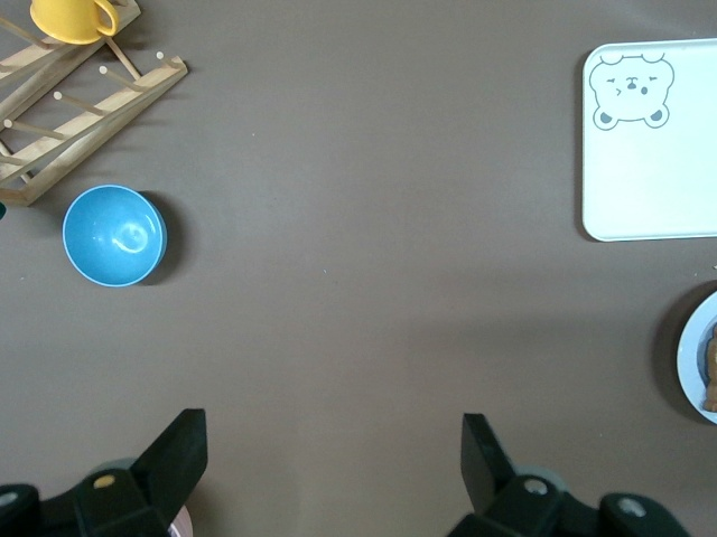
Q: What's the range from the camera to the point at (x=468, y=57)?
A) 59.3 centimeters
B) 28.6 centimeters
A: A
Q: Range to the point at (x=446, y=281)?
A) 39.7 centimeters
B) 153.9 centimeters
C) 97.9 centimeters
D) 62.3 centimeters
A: D
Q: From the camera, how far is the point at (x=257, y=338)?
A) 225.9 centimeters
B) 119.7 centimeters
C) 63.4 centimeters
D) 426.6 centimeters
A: C
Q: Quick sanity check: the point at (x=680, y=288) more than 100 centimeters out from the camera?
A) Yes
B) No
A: B
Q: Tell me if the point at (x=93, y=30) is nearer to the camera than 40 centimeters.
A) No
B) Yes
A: A
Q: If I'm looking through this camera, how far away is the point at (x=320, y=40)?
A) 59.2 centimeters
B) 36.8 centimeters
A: A
